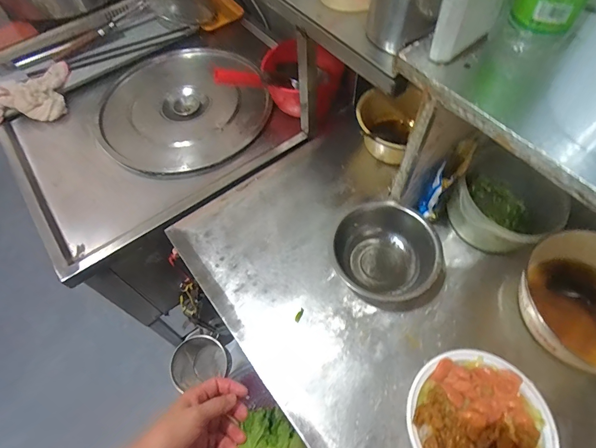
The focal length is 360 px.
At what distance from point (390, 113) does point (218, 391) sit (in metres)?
0.580

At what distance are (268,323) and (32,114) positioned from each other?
82.6 cm

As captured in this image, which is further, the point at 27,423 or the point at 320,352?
the point at 27,423

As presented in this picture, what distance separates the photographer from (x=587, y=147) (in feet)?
1.224

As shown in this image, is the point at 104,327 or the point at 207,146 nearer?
the point at 207,146

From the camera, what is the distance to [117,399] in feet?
4.778

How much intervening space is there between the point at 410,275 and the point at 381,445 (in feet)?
0.781

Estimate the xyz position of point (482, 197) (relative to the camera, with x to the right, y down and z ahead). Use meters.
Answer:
(0.323, -0.046, 0.631)

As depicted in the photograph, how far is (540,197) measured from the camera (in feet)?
2.055

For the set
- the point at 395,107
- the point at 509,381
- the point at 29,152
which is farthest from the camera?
the point at 29,152

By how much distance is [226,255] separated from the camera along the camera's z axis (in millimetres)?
608

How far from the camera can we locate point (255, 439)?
2.995 ft

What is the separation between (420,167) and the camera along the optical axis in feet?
1.727

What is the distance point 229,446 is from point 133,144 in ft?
2.108

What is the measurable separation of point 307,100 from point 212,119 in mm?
240

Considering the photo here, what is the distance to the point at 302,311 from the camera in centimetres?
55.9

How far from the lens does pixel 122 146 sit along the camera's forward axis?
0.793m

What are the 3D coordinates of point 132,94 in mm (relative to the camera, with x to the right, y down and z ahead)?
(-407, -319, 890)

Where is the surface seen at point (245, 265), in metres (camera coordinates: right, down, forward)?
(-0.087, 0.069, 0.596)

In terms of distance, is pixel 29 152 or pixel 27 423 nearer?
pixel 29 152

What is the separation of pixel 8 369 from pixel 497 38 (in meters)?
1.970

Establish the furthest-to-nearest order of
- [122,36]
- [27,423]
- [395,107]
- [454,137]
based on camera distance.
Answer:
[27,423]
[122,36]
[395,107]
[454,137]

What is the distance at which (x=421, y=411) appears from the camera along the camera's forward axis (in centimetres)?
44.6
